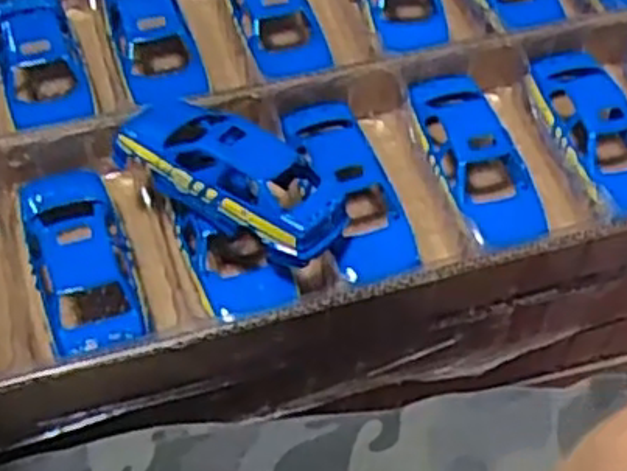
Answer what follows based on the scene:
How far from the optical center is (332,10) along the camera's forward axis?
64.6 centimetres

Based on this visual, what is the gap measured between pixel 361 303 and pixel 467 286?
0.209 feet

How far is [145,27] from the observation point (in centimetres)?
59.3

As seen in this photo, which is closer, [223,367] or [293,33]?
[223,367]

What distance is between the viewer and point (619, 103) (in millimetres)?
561

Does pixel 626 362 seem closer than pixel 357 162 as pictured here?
No

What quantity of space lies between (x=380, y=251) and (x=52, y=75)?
0.804 ft

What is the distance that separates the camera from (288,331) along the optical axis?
0.480 m

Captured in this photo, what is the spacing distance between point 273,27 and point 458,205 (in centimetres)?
19.5

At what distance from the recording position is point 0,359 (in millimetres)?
482

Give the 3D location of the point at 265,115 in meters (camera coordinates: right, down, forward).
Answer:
(-0.028, -0.070, 0.554)

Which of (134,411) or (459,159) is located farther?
(459,159)

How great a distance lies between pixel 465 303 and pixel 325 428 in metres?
0.119

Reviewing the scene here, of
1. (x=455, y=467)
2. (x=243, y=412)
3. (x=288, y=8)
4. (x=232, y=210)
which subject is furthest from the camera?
(x=288, y=8)

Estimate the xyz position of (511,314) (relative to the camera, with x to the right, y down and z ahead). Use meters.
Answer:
(0.115, 0.046, 0.539)

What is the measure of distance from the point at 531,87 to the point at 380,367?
201 millimetres

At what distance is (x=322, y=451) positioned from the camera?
0.429m

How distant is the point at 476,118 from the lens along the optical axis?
0.552 m

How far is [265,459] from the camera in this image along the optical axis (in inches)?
16.99

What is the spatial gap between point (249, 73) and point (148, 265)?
140 mm

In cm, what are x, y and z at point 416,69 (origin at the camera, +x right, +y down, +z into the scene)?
(6.4, -10.3, 58.3)

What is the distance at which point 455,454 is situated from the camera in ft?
1.344

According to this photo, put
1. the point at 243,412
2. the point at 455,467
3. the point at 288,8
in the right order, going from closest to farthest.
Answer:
the point at 455,467
the point at 243,412
the point at 288,8
